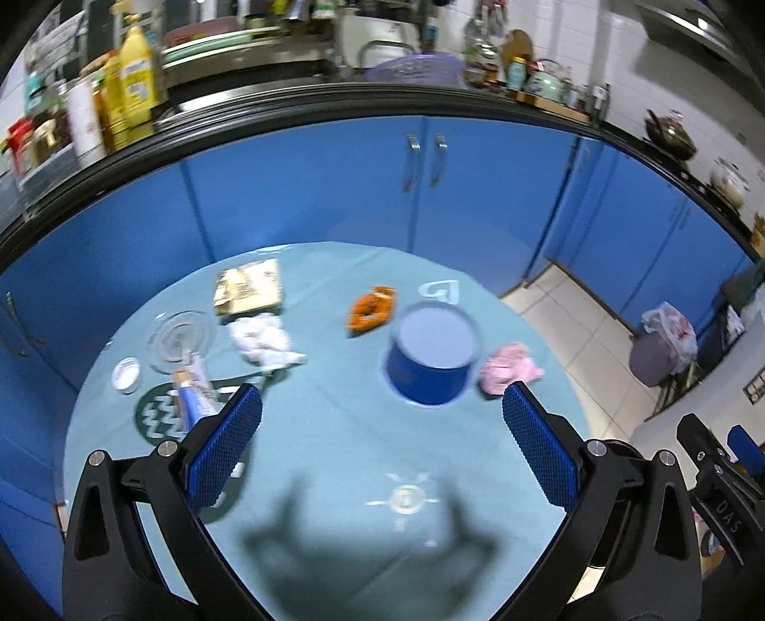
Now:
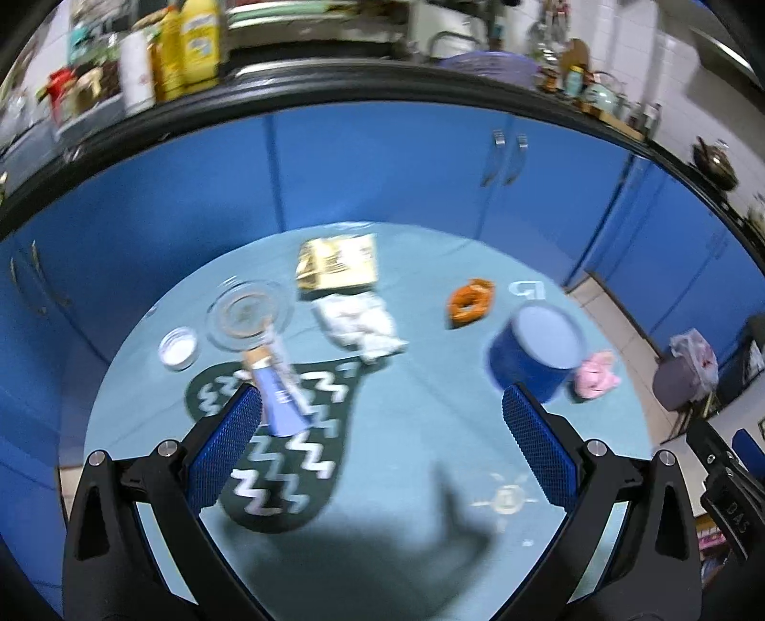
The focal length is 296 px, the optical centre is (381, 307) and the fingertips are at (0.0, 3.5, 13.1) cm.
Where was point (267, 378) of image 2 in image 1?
[190, 394]
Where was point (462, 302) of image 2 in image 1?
[363, 311]
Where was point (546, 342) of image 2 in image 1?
[430, 343]
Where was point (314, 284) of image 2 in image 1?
[229, 310]
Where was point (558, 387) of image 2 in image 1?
[464, 386]
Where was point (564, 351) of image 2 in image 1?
[455, 350]
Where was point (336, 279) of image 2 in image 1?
[246, 303]
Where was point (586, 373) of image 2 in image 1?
[494, 369]
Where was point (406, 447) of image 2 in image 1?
[304, 450]
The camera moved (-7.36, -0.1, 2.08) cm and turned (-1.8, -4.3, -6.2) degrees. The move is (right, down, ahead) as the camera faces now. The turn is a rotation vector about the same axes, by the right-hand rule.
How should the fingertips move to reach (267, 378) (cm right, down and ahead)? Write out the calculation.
Same point in image 1: (190, 394)
Lens distortion: too large to triangulate
Depth ~ 21.1 cm
Right of the camera ~ -8.8 cm
Down from the camera ~ 5.4 cm
Offset = (right, down, depth) - fingertips = (-8.8, 5.4, 21.1) - (0.0, 3.5, 13.1) = (-8.8, 1.9, 8.0) cm
If I closed now, would that point be between the fingertips? no
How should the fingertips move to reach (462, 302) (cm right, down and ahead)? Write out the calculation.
Same point in image 1: (363, 311)
Lens distortion: small
Without the rotation = (363, 311) rotated by (1.8, 4.3, 6.2) degrees = (385, 301)
Parallax in x = 385 - 462 = -77 px
Pixels from centre = 385 - 381 = 4 px
Depth = (focal length * move right - pixels from centre * move ahead) / parallax = (296 * (-7.36) - 4 * 2.08) / (-77) = (-2178.56 - 8.32) / (-77) = -2186.88 / (-77) = 28.4 cm
Right of the camera ~ 8.0 cm
Down from the camera ~ -0.5 cm
Offset = (right, down, depth) - fingertips = (8.0, -0.5, 28.4) - (0.0, 3.5, 13.1) = (8.0, -4.0, 15.3) cm
If I closed now, would that point be between the fingertips? no
